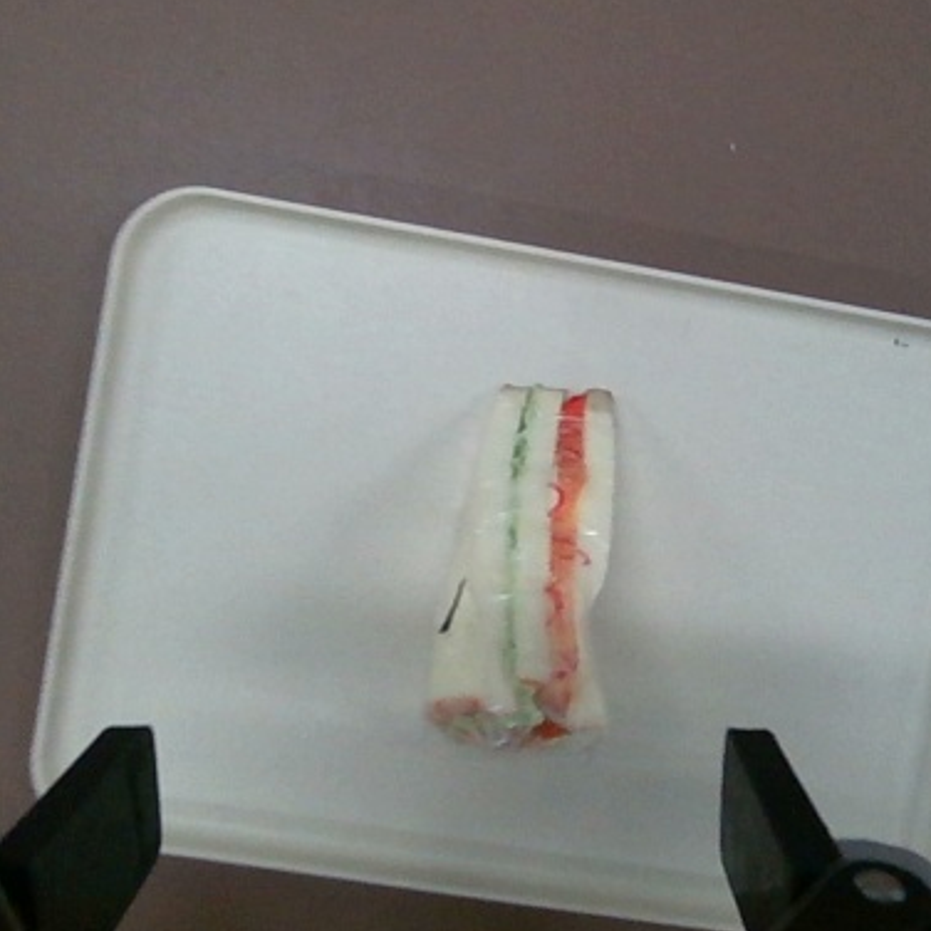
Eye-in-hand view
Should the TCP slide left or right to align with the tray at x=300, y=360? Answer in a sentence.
The tray at x=300, y=360 lies to the gripper's left.
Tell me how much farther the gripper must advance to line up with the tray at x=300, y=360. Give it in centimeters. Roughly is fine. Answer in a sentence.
The forward distance from the fingertips along the gripper's axis to the tray at x=300, y=360 is 23cm.
